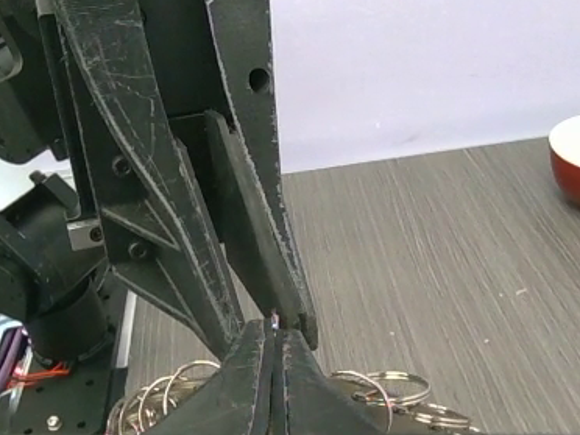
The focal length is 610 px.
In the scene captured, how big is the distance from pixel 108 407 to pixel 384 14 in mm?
495

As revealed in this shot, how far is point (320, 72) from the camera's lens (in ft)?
2.347

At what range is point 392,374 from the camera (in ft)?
1.471

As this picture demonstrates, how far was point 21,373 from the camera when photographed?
1.602 ft

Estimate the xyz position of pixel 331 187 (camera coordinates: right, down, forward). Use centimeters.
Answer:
(4.5, -3.1, 66.9)

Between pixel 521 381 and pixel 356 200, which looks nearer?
pixel 521 381

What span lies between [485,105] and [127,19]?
0.648m

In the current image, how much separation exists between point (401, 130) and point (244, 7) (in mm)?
596

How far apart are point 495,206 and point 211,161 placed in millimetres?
470

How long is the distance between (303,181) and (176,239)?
0.518 metres

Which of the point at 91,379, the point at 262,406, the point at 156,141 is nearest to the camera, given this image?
the point at 262,406

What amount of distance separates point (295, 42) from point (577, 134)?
0.310 metres

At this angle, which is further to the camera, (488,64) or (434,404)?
(488,64)

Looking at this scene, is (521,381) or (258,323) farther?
(521,381)

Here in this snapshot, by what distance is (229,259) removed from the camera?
20.6 centimetres

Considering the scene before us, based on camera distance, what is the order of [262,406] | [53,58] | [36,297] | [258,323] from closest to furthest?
[262,406] < [258,323] < [53,58] < [36,297]

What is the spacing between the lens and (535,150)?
2.251ft

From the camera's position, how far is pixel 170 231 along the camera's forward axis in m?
0.178

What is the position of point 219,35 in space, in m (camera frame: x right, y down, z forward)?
(-0.021, -0.054, 0.186)

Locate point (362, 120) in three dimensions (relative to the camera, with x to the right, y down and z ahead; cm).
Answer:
(8.7, -11.6, 75.3)

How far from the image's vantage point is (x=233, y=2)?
18.8cm

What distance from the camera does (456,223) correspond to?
59.3 cm

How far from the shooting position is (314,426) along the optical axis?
3.27 inches
